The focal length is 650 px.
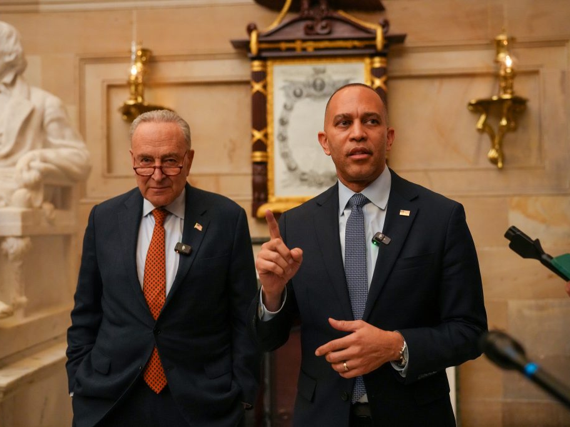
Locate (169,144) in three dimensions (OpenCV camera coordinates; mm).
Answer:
(-424, -254, 2386)

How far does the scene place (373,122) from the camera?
2044mm

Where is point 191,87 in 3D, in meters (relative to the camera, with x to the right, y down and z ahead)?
(-0.80, -1.08, 5.58)

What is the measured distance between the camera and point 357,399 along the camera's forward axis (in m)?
1.91

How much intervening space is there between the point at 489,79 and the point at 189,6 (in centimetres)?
256

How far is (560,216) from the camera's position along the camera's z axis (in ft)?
16.9

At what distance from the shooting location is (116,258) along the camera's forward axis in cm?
244

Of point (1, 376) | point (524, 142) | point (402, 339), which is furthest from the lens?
point (524, 142)

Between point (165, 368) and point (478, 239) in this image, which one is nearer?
point (165, 368)

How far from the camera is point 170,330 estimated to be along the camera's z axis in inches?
93.0

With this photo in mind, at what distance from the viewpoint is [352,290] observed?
199cm

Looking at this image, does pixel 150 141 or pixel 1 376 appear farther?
pixel 1 376

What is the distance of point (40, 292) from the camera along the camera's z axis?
4.50 metres

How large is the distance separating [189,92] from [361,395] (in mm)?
4114

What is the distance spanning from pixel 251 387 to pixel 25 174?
251 centimetres

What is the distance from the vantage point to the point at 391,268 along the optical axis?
1937 mm

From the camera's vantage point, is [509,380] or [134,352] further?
[509,380]

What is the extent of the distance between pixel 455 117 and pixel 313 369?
12.5 ft

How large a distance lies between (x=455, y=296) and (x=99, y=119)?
14.2ft

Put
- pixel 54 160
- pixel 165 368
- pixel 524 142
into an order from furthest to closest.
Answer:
pixel 524 142, pixel 54 160, pixel 165 368

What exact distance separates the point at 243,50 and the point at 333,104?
3.61 metres

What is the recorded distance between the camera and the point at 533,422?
5107mm

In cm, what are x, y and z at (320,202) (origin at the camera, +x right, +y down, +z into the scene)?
(12, -4, 217)
